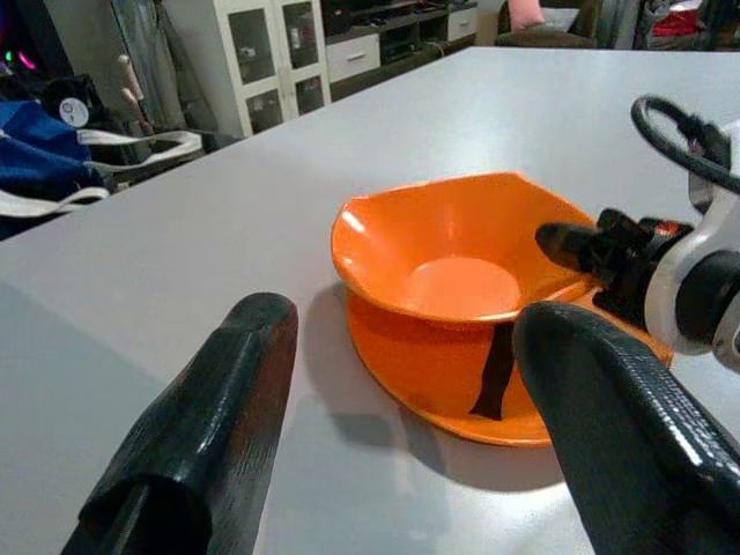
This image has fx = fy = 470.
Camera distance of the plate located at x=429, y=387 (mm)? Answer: about 278 millimetres
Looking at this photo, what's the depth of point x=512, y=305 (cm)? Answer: about 33.3 centimetres
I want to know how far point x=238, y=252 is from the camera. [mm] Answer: about 439 millimetres
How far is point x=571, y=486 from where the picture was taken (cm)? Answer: about 8.3 centimetres
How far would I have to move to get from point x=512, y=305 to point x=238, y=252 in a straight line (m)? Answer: about 0.253 metres
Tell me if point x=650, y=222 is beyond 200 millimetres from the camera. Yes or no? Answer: yes
